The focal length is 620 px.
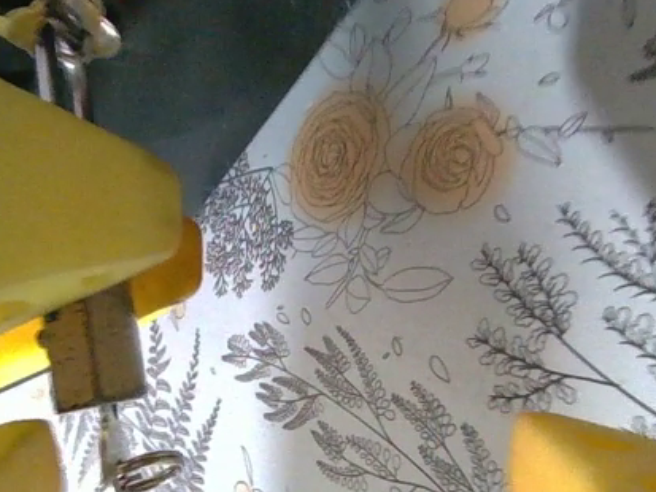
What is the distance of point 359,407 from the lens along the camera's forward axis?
0.16 metres

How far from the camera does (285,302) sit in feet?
0.61

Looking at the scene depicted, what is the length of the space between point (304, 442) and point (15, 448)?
102 mm

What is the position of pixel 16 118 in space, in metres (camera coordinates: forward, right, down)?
(0.080, -0.042, -0.017)

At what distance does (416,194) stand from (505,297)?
0.117 feet

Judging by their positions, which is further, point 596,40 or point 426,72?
point 426,72

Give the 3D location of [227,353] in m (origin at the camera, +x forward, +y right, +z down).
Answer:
(0.204, -0.033, 0.035)

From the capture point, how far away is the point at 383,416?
15.2 cm

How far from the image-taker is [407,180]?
15.8 cm

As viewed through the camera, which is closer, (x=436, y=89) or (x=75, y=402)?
(x=75, y=402)

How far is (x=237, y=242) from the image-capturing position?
0.686 ft

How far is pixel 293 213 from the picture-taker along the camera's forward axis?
7.49 inches

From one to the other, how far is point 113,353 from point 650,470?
0.07 metres

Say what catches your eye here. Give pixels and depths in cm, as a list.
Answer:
- flowery tablecloth (558, 148): 12.9 cm

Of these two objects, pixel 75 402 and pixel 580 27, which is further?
pixel 580 27

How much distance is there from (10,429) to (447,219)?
10.1 centimetres

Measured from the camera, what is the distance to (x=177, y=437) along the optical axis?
0.22 metres

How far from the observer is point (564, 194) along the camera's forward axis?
0.416 feet
